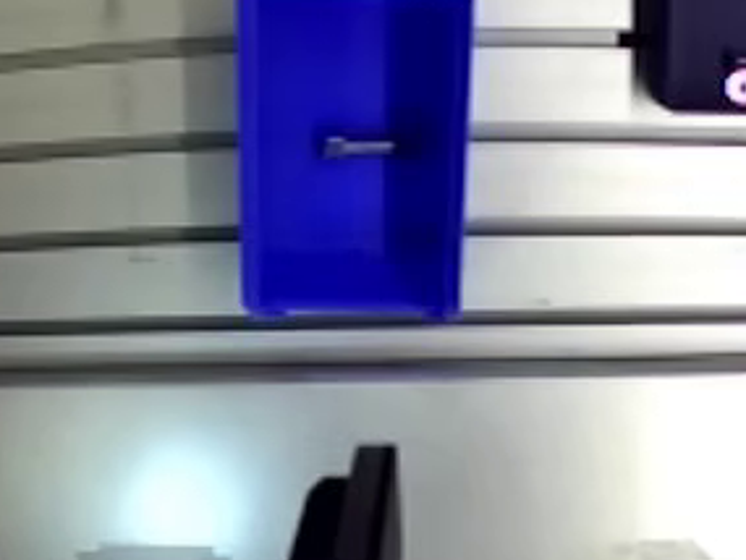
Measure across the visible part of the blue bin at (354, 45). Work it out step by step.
Real size: about 10.1 cm
Edge pixels: (239, 146), (467, 146)
Size in the image = 467 - 239 = 228 px
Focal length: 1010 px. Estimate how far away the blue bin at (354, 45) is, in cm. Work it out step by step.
Distance = focal length * real size / size in the image = 1010 * 10.1 / 228 = 44.7 cm
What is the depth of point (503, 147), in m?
0.512
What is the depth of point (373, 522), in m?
0.139
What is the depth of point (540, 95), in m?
0.503
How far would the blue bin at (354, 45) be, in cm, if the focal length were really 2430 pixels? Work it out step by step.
Distance = focal length * real size / size in the image = 2430 * 10.1 / 228 = 107.6 cm
